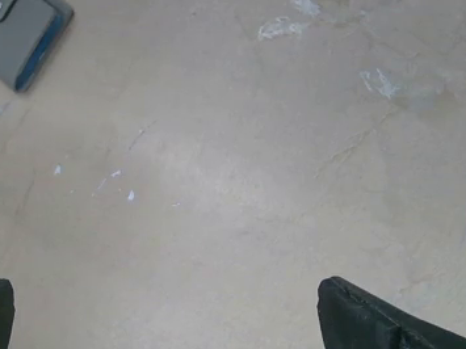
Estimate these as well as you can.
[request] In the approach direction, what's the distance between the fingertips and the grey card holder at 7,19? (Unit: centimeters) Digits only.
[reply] 31.2
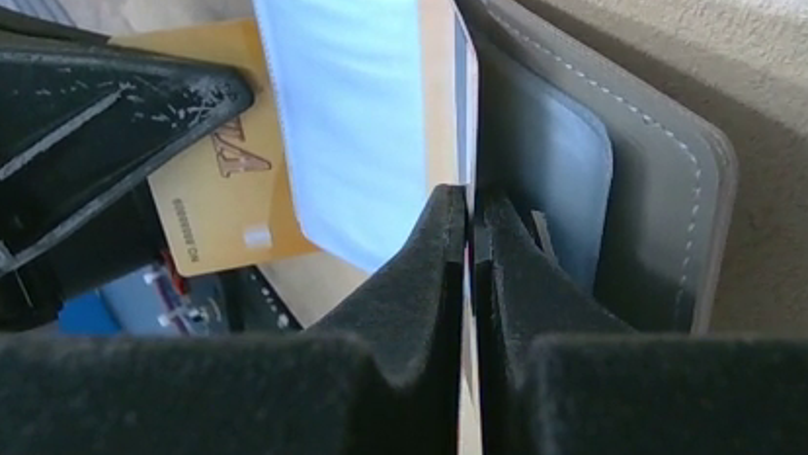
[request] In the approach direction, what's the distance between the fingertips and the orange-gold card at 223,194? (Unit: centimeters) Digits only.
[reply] 5.0
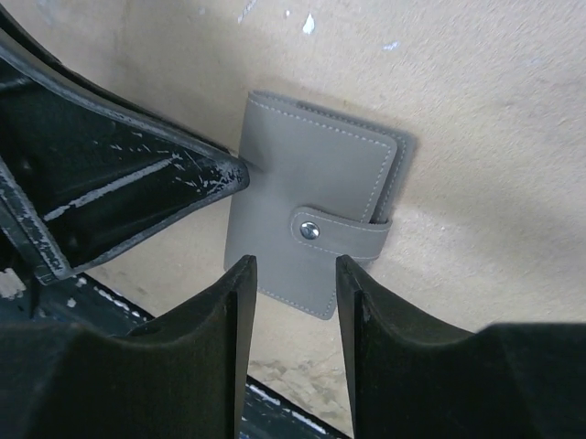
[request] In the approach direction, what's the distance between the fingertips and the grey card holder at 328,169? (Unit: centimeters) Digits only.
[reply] 5.1
